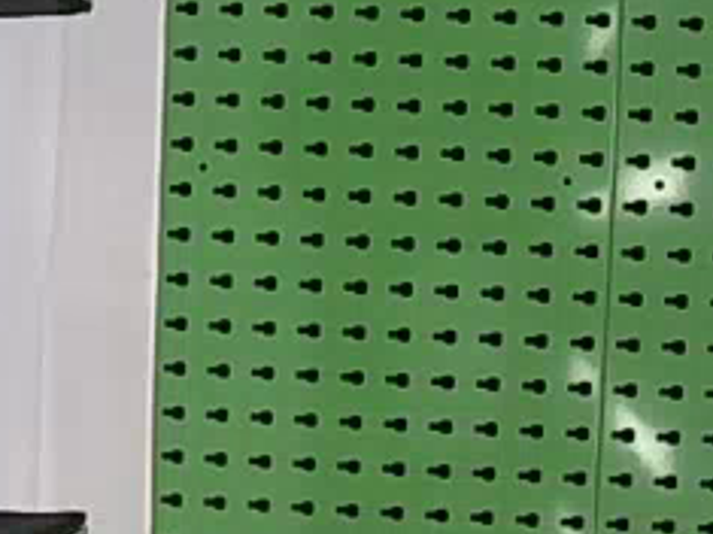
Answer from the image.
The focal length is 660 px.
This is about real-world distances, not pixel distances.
> Distance between pixel (307, 186) and pixel (459, 365) please
Roughly 25.7 centimetres
> Who is nearer to the camera, pixel (665, 229) or pixel (34, 344)?
Pixel (34, 344)
> At what distance from the camera does pixel (474, 380) appear?
Roughly 71.1 centimetres
